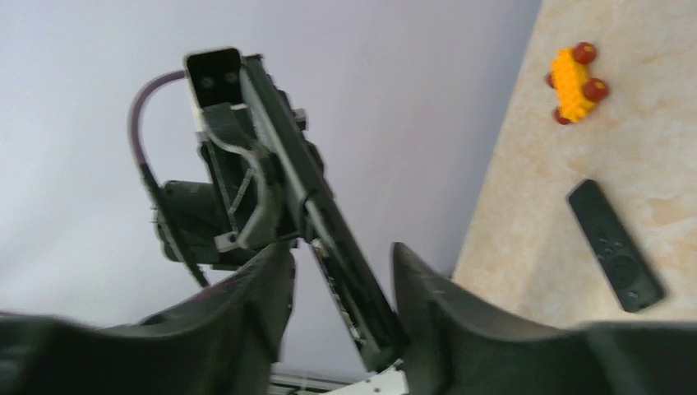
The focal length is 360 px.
Q: is the yellow toy car seen at x=575, y=82 behind the remote seen at x=615, y=247 depth-wise
A: Yes.
Q: Who's farther from the camera here, the spot at pixel x=641, y=372 or the spot at pixel x=221, y=138?
A: spot at pixel x=221, y=138
Q: closest to cam between the spot at pixel x=659, y=110 and the spot at pixel x=78, y=253?
A: spot at pixel x=659, y=110
Q: Okay, the spot at pixel x=115, y=313 versus the spot at pixel x=141, y=21: which one's closer to the camera?
A: spot at pixel x=141, y=21
Q: what is distance of the spot at pixel x=568, y=199 to the camera
Answer in centimetres. Just the number.
A: 42.9
